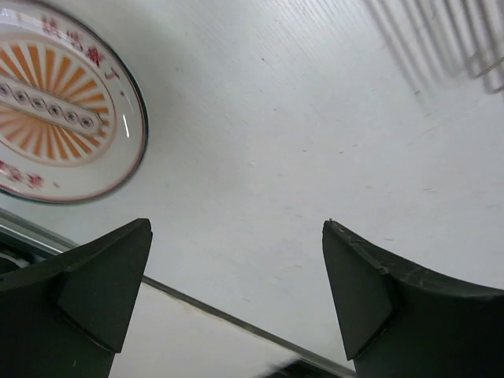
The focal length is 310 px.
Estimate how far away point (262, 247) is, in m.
0.410
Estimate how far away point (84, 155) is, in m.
0.287
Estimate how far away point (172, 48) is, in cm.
25.6
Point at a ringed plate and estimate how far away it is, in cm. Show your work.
Location: (74, 129)
Endpoints: (74, 19), (74, 201)
Span in the image = 201 - 19 = 182 px
True span ~ 16.5 cm
Distance = focal length * true span / span in the image = 310 * 16.5 / 182 = 28.1 cm
